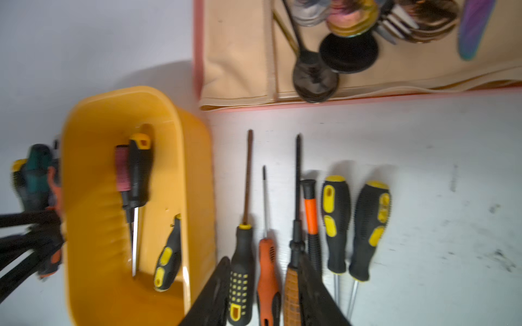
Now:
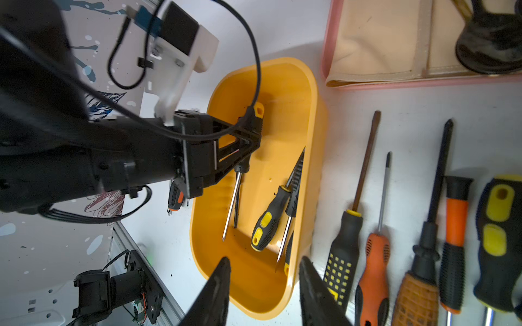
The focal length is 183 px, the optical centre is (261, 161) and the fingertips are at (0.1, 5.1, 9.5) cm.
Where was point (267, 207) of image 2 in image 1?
[166, 242]
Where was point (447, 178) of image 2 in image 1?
[302, 183]
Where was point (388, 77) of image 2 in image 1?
[250, 101]
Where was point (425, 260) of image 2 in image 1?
[296, 253]
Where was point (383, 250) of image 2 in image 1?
[269, 253]
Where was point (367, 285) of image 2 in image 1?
[262, 287]
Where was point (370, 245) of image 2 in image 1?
[260, 251]
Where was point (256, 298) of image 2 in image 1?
out of view
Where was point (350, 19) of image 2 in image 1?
[213, 42]
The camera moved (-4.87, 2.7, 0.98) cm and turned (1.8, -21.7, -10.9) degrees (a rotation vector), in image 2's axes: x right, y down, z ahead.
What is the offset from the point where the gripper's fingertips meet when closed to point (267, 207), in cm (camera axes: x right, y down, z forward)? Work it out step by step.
In image 1: (166, 242)
Lens distortion: small
With the camera's turn undone = (166, 242) rotated by (-1.8, 21.7, 10.9) degrees = (230, 227)
Shift in x = 230 − 267 = -37 px
Pixels from centre = 230 − 261 = -31 px
Depth = (focal length × move right − pixels from centre × move ahead) ÷ shift = (183 × (-4.87) − (-31) × 0.98) ÷ (-37) = (-891.21 − (-30.38)) ÷ (-37) = -860.83 ÷ (-37) = 23.3 cm
Right of the camera ≈ 0.8 cm
Down from the camera ≈ 5.4 cm
Offset = (right, down, depth) − fingertips = (0.8, 5.4, 23.3) − (0.1, 5.1, 9.5) = (0.7, 0.3, 13.8) cm
Would closing now pinch that exact spot? no
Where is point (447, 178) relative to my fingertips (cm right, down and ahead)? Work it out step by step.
In image 1: (302, 183)
Lens distortion: small
With the camera's turn undone = (302, 183) rotated by (-1.8, 21.7, 10.9) degrees = (379, 209)
Shift in x = 379 − 447 = -68 px
Pixels from centre = 379 − 261 = 118 px
Depth = (focal length × move right − pixels from centre × move ahead) ÷ shift = (183 × (-4.87) − 118 × 0.98) ÷ (-68) = (-891.21 − 115.64) ÷ (-68) = -1006.85 ÷ (-68) = 14.8 cm
Right of the camera ≈ 15.2 cm
Down from the camera ≈ 1.3 cm
Offset = (right, down, depth) − fingertips = (15.2, 1.3, 14.8) − (0.1, 5.1, 9.5) = (15.1, -3.8, 5.3) cm
Would closing now pinch that exact spot? no
